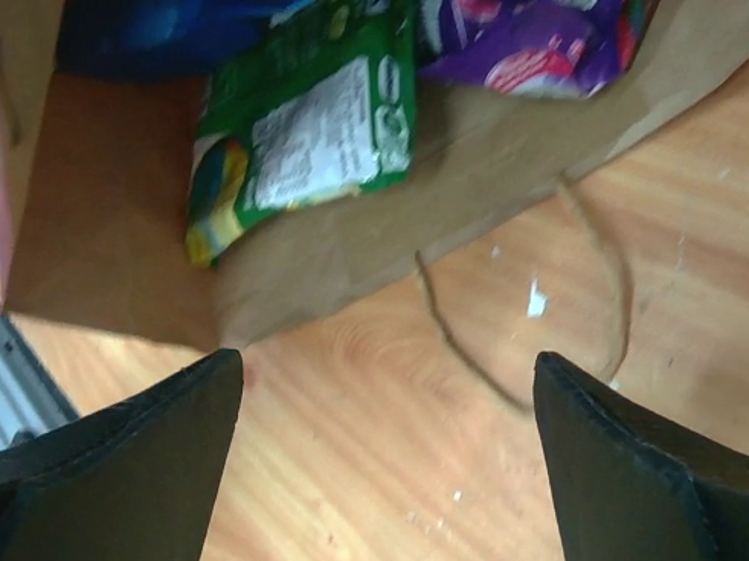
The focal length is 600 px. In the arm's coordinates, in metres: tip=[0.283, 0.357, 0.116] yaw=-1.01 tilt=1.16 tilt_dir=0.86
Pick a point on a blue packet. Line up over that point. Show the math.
Blue packet: at (171, 19)
Spot straight below the gripper: (541, 382)
Gap right in the picture ≈ -0.128 m
Gap up in the picture ≈ 0.159 m
Picture right, in the arm's axes = (cos(yaw), sin(yaw)) = (cos(-1.01), sin(-1.01)) = (0.532, -0.847)
Picture up, in the arm's axes = (-sin(yaw), cos(yaw)) = (0.847, 0.532)
Move = gap right × picture right + gap up × picture up = -0.128 × (0.532, -0.847) + 0.159 × (0.847, 0.532) = (0.067, 0.193) m
Target = tip + move = (0.283, 0.357) + (0.067, 0.193) = (0.350, 0.550) m
Distance to move = √(0.067² + 0.193²) = 0.204 m
Lined up already (within 0.02 m)? 0.204 ≥ 0.02, so no
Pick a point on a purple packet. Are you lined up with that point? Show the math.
Purple packet: at (552, 3)
Spot straight below the gripper: (541, 382)
Gap right in the picture ≈ 0.030 m
Gap up in the picture ≈ 0.126 m
Picture right, in the arm's axes = (cos(yaw), sin(yaw)) = (cos(-1.01), sin(-1.01)) = (0.532, -0.847)
Picture up, in the arm's axes = (-sin(yaw), cos(yaw)) = (0.847, 0.532)
Move = gap right × picture right + gap up × picture up = 0.030 × (0.532, -0.847) + 0.126 × (0.847, 0.532) = (0.123, 0.042) m
Target = tip + move = (0.283, 0.357) + (0.123, 0.042) = (0.406, 0.399) m
Distance to move = √(0.123² + 0.042²) = 0.130 m
Lined up (within 0.02 m)? 0.130 ≥ 0.02, so no
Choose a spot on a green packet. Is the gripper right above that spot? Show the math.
Green packet: at (308, 125)
Spot straight below the gripper: (541, 382)
Gap right in the picture ≈ -0.093 m
Gap up in the picture ≈ 0.120 m
Picture right, in the arm's axes = (cos(yaw), sin(yaw)) = (cos(-1.01), sin(-1.01)) = (0.532, -0.847)
Picture up, in the arm's axes = (-sin(yaw), cos(yaw)) = (0.847, 0.532)
Move = gap right × picture right + gap up × picture up = -0.093 × (0.532, -0.847) + 0.120 × (0.847, 0.532) = (0.052, 0.143) m
Target = tip + move = (0.283, 0.357) + (0.052, 0.143) = (0.335, 0.500) m
Distance to move = √(0.052² + 0.143²) = 0.152 m
Lined up (within 0.02 m)? 0.152 ≥ 0.02, so no
